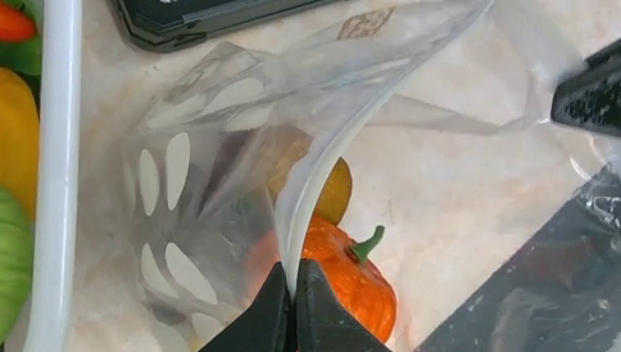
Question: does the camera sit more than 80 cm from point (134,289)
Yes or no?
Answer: No

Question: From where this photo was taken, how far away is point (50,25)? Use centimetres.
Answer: 21 cm

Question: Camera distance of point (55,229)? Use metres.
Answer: 0.20 m

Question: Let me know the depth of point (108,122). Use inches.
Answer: 14 in

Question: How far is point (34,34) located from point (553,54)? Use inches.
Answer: 9 in

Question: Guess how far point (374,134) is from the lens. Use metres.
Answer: 0.41 m

